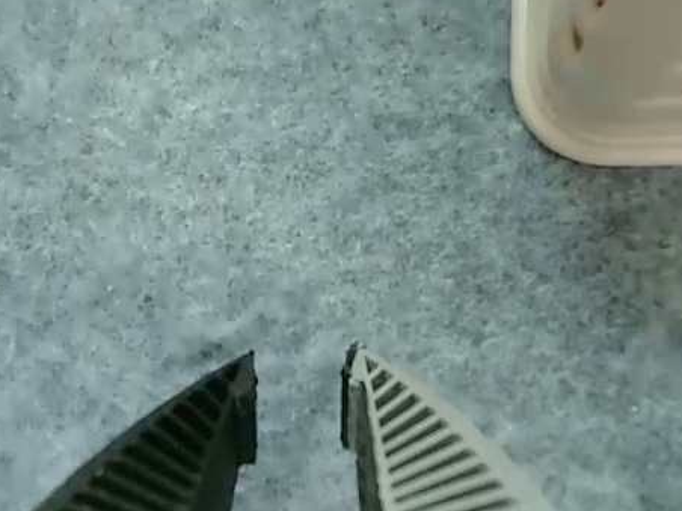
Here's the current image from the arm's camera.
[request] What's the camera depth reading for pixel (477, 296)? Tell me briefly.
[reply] The camera depth at pixel (477, 296) is 0.134 m.
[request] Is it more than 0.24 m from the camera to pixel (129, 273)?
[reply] No
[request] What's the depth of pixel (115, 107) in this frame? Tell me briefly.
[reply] The photo places pixel (115, 107) at a depth of 0.147 m.
